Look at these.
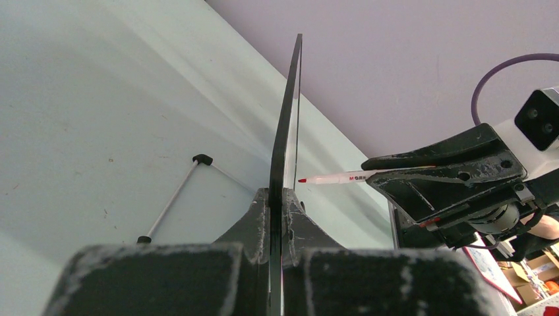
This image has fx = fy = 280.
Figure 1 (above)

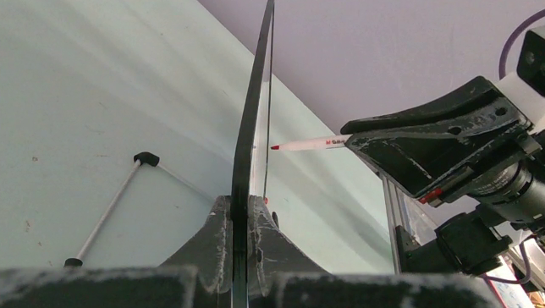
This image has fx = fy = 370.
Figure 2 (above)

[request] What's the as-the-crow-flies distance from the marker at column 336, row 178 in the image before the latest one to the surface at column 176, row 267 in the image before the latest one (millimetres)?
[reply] In the real scene, the marker at column 336, row 178 in the image before the latest one and the surface at column 176, row 267 in the image before the latest one are separated by 230 mm, point to point.
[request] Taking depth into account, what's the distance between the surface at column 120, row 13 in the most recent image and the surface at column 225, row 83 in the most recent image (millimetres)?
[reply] The distance separating the surface at column 120, row 13 in the most recent image and the surface at column 225, row 83 in the most recent image is roughly 187 mm.
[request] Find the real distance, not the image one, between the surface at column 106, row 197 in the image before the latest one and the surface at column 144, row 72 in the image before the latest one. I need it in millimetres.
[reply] The surface at column 144, row 72 in the image before the latest one lies at a distance from the surface at column 106, row 197 in the image before the latest one of about 211 mm.
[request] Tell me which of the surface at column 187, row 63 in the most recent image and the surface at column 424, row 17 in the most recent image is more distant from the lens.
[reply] Of the two, the surface at column 187, row 63 in the most recent image and the surface at column 424, row 17 in the most recent image, the farther is the surface at column 424, row 17 in the most recent image.
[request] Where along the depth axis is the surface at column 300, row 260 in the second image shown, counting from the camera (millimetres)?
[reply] Relative to the camera, the surface at column 300, row 260 in the second image shown sits at a depth of 83 mm.
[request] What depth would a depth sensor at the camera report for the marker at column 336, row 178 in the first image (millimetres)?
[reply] The camera is separated from the marker at column 336, row 178 in the first image by 255 mm.
